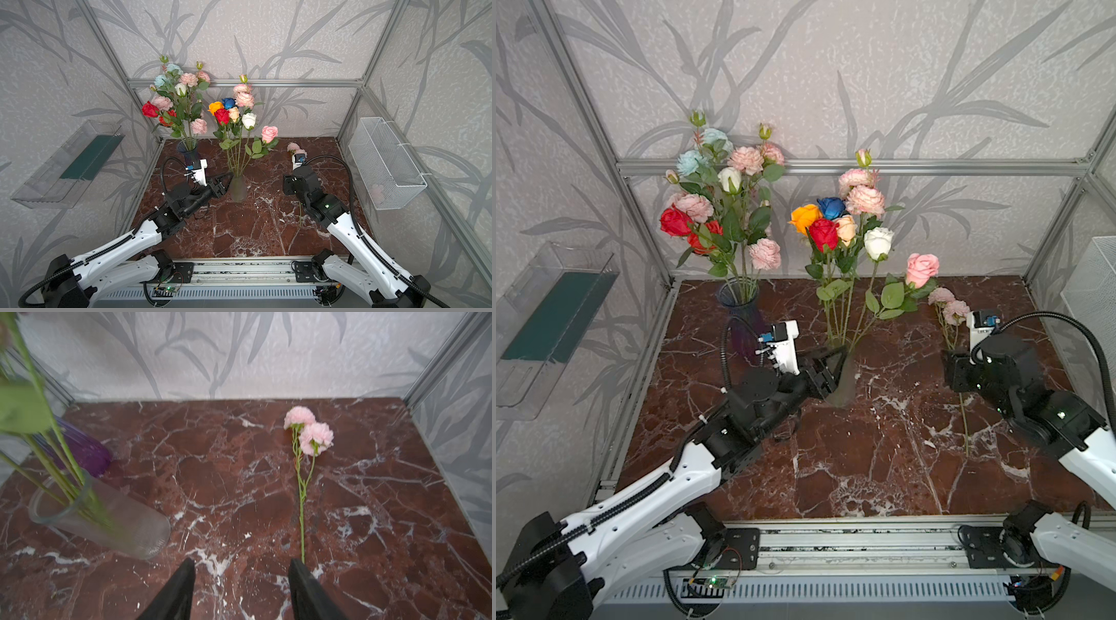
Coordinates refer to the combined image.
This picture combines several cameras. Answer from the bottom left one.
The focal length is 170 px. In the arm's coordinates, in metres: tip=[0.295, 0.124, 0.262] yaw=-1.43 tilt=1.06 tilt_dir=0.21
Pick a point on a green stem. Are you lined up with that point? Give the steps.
Green stem: pixel (301, 514)
Spot straight below the gripper: (257, 583)
Offset right in the picture ≈ 0.099 m
Offset up in the picture ≈ 0.110 m
Picture right, in the arm's axes = (cos(yaw), sin(yaw)) = (cos(-1.43), sin(-1.43)) = (0.140, -0.990)
Picture up, in the arm's axes = (-sin(yaw), cos(yaw)) = (0.990, 0.140)
Move = offset right * picture right + offset up * picture up = 0.099 * (0.140, -0.990) + 0.110 * (0.990, 0.140) = (0.123, -0.083) m
Target = tip + move = (0.295, 0.124) + (0.123, -0.083) = (0.418, 0.041) m
Distance to move = sqrt(0.123^2 + (-0.083)^2) = 0.148 m
Lined up (within 0.02 m)? 0.148 >= 0.02, so no
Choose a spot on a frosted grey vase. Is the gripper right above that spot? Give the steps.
Frosted grey vase: pixel (128, 522)
Spot straight below the gripper: (257, 583)
Offset right in the picture ≈ -0.187 m
Offset up in the picture ≈ 0.074 m
Picture right, in the arm's axes = (cos(yaw), sin(yaw)) = (cos(-1.43), sin(-1.43)) = (0.140, -0.990)
Picture up, in the arm's axes = (-sin(yaw), cos(yaw)) = (0.990, 0.140)
Move = offset right * picture right + offset up * picture up = -0.187 * (0.140, -0.990) + 0.074 * (0.990, 0.140) = (0.047, 0.195) m
Target = tip + move = (0.295, 0.124) + (0.047, 0.195) = (0.342, 0.319) m
Distance to move = sqrt(0.047^2 + 0.195^2) = 0.201 m
Lined up (within 0.02 m)? 0.201 >= 0.02, so no
